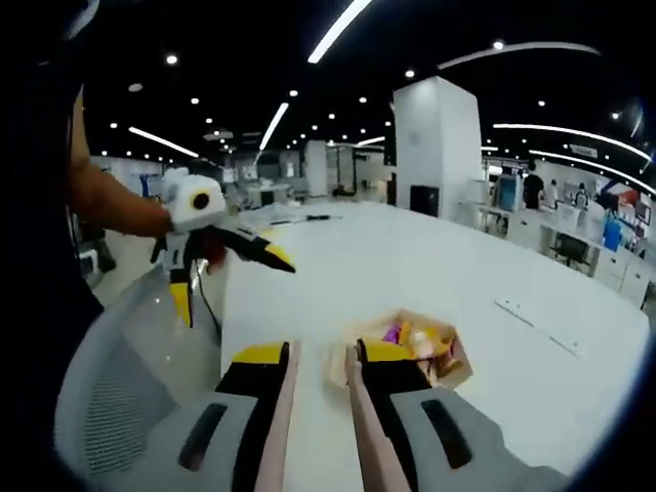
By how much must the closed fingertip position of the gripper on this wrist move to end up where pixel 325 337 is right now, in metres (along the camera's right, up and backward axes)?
(-0.010, -0.101, -0.226)

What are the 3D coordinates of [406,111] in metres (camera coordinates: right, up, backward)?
(1.303, 2.170, -2.791)

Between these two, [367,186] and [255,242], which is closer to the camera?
[255,242]

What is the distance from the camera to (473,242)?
0.806m

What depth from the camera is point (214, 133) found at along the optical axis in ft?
16.268

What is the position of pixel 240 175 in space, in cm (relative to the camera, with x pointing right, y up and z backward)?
(-246.5, 209.5, -578.8)

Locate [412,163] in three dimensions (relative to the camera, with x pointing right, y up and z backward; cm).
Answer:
(134.3, 128.1, -295.3)

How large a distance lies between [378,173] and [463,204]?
3.679m

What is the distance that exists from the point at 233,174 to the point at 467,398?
6654mm

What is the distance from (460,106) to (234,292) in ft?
11.704

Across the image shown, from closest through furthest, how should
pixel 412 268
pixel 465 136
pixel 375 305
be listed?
pixel 375 305
pixel 412 268
pixel 465 136

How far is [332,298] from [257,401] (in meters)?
0.425

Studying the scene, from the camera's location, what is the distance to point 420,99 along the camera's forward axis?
244.5cm

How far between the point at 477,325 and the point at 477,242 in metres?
0.632

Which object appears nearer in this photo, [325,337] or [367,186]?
[325,337]

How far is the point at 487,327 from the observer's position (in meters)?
0.320

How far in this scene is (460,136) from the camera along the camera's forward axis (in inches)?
92.80

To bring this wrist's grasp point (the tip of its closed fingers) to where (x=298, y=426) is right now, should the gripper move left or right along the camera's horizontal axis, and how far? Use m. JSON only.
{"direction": "left", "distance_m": 0.042}

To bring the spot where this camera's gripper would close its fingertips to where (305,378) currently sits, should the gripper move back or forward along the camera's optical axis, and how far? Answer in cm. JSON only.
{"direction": "forward", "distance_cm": 14.0}

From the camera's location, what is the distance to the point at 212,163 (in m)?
5.550

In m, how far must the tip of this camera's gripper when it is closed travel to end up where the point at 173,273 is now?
0.195

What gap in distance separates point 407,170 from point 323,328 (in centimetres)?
329.9

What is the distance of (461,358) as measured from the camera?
238 millimetres

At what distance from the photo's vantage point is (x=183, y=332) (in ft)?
0.933

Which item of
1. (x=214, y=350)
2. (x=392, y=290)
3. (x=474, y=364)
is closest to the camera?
(x=474, y=364)

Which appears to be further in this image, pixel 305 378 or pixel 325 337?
pixel 325 337

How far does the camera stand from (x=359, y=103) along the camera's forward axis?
12.856 feet
